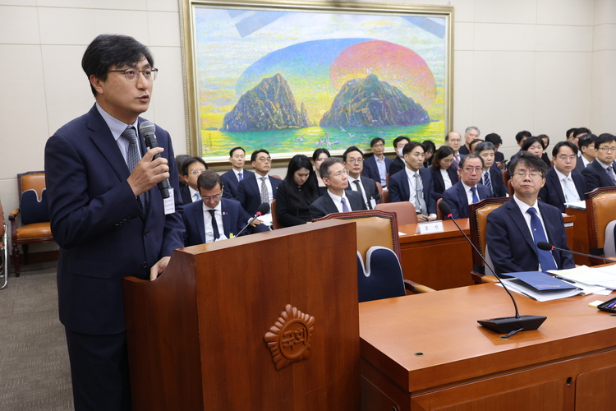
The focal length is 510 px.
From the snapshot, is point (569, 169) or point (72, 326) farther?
point (569, 169)

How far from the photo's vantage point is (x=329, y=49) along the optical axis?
7.13 meters

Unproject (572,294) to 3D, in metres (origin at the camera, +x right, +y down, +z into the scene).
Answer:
(1.05, 0.35, 2.03)

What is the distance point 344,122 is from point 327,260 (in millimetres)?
6262

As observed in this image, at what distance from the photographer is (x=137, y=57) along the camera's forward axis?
1.33 metres

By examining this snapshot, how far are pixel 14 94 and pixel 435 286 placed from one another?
5.02 metres

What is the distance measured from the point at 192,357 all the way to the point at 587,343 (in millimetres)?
1246

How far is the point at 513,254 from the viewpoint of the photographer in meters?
2.79

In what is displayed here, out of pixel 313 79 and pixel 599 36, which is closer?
pixel 313 79

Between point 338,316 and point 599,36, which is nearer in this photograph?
point 338,316

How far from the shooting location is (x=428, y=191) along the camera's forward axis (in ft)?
18.1

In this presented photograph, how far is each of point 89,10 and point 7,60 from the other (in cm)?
106

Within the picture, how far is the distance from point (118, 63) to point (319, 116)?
5971 millimetres

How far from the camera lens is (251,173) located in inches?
222

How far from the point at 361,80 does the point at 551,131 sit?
354 centimetres

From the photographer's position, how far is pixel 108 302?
1335mm

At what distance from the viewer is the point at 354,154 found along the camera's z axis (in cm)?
527

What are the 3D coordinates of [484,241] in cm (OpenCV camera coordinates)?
(104, 21, 300)

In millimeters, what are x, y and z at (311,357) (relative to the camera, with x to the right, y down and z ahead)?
(9, 371, 1248)

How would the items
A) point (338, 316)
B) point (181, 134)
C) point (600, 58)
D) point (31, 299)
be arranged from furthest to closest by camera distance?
point (600, 58)
point (181, 134)
point (31, 299)
point (338, 316)

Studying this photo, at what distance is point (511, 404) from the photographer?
1.49 metres

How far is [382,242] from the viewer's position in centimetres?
272

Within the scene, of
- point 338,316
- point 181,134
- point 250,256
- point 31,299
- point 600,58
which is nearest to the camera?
point 250,256
